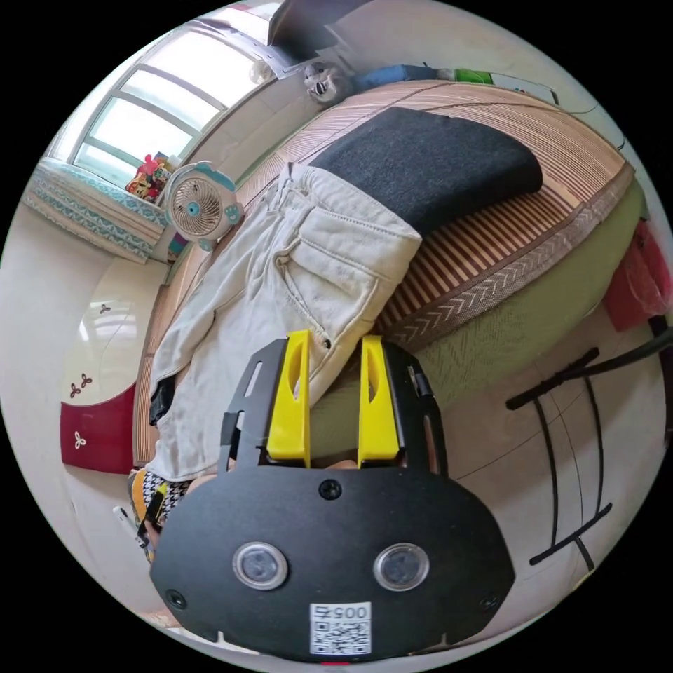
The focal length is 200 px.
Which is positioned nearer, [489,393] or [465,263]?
[465,263]

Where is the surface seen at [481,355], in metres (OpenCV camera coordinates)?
(0.157, 0.017, 0.182)

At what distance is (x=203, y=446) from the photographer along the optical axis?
39.0 centimetres

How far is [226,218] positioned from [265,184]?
0.23 metres

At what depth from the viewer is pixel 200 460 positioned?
38.7 cm

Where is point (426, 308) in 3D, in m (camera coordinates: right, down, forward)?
(0.092, -0.034, 0.194)

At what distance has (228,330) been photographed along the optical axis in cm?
40.2

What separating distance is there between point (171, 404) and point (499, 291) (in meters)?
0.94

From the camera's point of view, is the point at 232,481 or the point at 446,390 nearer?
the point at 232,481

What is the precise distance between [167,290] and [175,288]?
45.5cm

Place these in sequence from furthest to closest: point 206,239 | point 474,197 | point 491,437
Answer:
1. point 206,239
2. point 491,437
3. point 474,197

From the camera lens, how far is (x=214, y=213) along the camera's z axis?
59.5 centimetres

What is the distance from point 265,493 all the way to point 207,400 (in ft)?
1.59

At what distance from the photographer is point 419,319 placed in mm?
195

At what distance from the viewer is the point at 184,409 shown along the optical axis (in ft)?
1.54

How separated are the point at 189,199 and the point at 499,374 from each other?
40.84 inches

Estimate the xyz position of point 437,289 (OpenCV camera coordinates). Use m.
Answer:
(0.106, -0.054, 0.191)

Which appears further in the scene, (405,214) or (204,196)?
(204,196)

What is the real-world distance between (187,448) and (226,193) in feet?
2.90

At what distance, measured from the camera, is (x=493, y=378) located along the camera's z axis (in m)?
0.19

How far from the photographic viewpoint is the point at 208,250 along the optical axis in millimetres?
700

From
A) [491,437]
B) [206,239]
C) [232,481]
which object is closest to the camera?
[232,481]

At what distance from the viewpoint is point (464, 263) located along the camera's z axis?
180 millimetres
